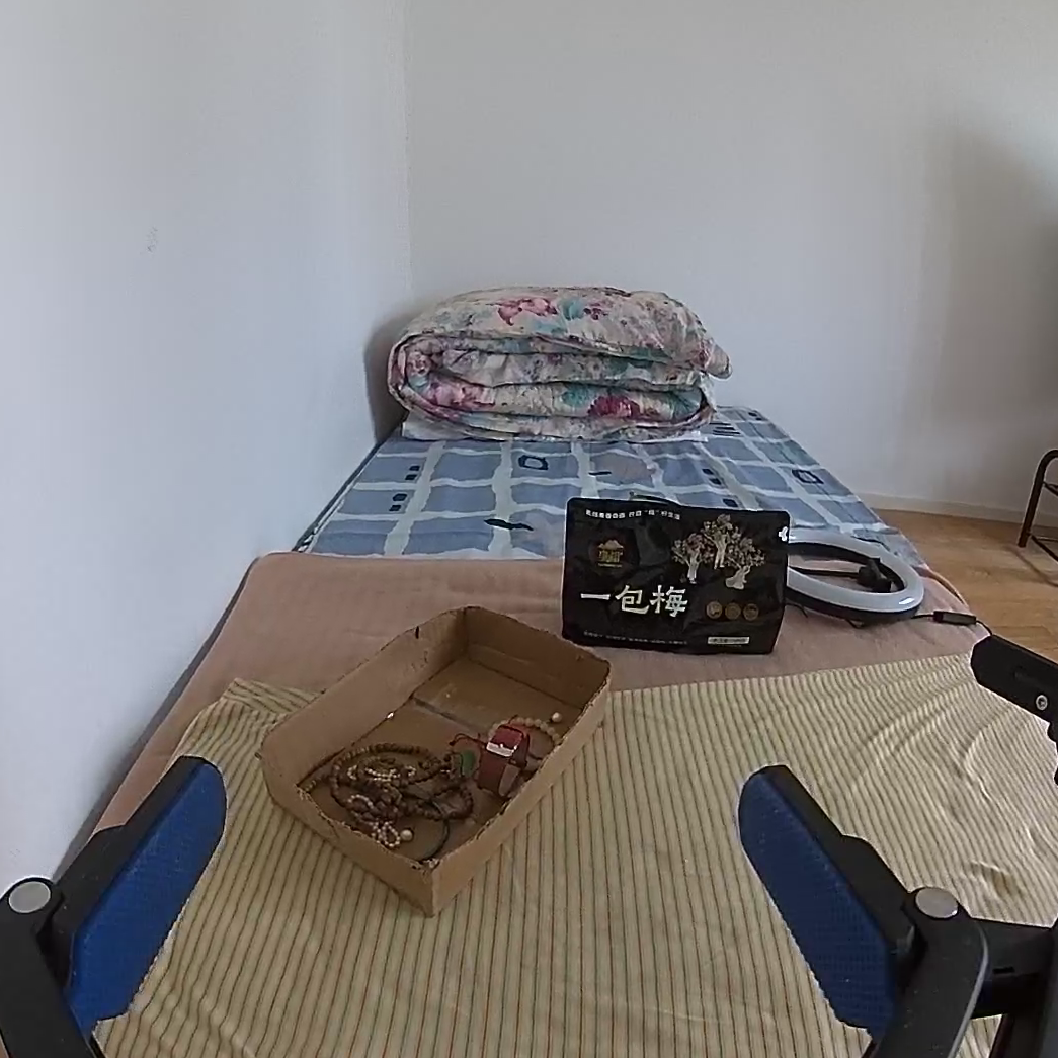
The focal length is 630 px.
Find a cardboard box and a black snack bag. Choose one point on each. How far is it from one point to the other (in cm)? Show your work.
Cardboard box: pixel (471, 669), depth ≈ 59.9 cm
Black snack bag: pixel (656, 574), depth ≈ 61.9 cm
Difference in the image plane ≈ 21.0 cm
Depth difference = 61.9 − 59.9 = 2.0 cm
Total distance = √(difference in the image plane² + depth difference²) = √(21.0² + 2.0²) = 21.1 cm
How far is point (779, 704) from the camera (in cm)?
54.4
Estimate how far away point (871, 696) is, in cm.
53.8
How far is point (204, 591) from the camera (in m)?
0.66
